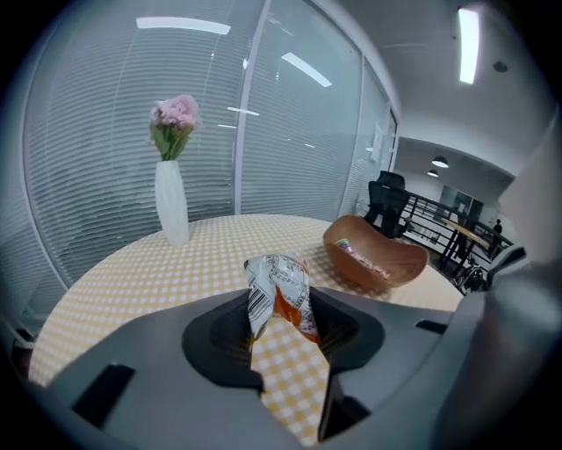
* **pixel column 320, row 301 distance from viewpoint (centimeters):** 7.5
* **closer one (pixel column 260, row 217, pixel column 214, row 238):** pixel column 214, row 238
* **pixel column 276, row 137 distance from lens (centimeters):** 61.5
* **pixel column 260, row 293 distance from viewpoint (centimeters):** 8.0
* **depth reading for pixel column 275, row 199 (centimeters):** 77.3
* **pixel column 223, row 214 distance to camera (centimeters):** 62.6
